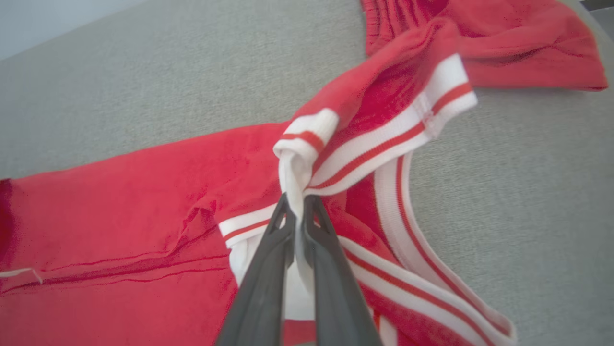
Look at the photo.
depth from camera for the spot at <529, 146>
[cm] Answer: 16.5 cm
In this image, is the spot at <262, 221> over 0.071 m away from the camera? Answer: yes
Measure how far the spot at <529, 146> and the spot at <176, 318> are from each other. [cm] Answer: 27.6 cm
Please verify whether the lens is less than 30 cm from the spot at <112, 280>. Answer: yes
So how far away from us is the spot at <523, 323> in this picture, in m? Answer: 0.135 m
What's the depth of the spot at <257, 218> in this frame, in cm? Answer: 15.3 cm
